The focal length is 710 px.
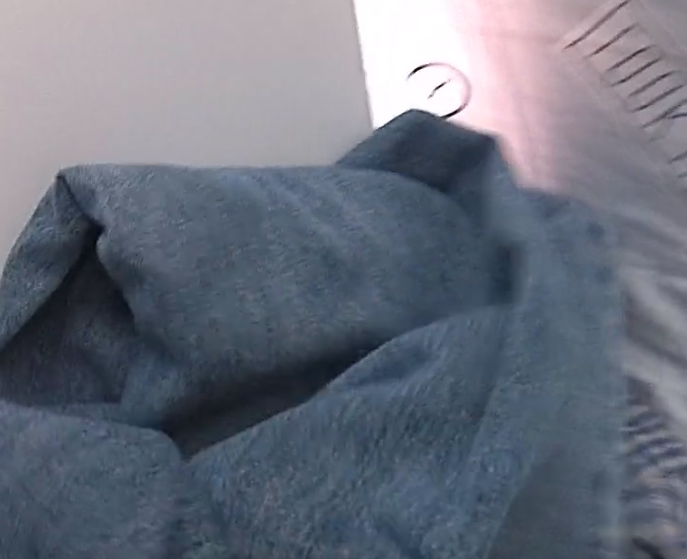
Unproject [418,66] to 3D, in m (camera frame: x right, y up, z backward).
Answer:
(0.033, 0.102, -0.329)

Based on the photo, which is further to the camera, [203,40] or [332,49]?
[332,49]

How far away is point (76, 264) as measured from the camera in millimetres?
232

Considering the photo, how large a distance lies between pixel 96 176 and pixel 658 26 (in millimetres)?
207

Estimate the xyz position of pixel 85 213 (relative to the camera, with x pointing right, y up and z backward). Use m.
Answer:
(-0.082, 0.023, -0.216)

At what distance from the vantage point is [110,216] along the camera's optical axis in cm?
21.1

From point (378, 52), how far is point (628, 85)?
0.11 metres

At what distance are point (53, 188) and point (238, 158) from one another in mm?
92

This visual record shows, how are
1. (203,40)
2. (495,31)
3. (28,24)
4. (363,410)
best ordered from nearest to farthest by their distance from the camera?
(363,410) → (28,24) → (203,40) → (495,31)

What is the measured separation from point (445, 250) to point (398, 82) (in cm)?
10.5

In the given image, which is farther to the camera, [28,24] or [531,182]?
[531,182]

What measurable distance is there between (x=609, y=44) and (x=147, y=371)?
214 millimetres

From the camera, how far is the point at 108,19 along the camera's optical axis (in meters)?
0.25

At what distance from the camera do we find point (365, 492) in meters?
0.19

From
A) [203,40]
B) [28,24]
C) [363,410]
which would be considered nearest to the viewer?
[363,410]

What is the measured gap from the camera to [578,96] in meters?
0.29

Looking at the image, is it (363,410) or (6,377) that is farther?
(6,377)

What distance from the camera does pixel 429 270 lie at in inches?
10.21

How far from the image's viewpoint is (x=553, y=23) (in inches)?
10.97

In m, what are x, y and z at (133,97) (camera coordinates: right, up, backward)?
(-0.082, 0.072, -0.263)

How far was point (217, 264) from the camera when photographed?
0.23 meters

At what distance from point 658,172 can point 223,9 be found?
0.622 feet

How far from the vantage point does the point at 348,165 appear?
11.97 inches
